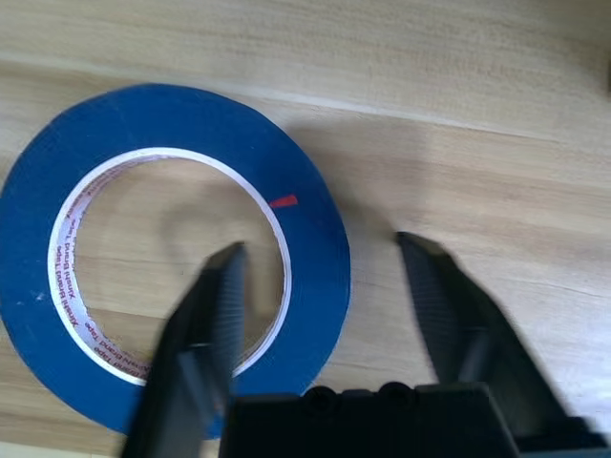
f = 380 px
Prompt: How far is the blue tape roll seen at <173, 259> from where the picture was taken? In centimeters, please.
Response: approx. 15.5 cm

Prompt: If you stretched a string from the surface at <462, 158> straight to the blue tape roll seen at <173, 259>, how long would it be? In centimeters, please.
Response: approx. 12.3 cm

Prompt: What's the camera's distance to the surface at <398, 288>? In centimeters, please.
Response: approx. 15.4 cm

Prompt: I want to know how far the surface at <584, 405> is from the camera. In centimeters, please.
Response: approx. 16.0 cm

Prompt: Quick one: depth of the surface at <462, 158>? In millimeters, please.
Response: approx. 147 mm

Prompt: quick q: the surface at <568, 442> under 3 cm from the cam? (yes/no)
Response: no

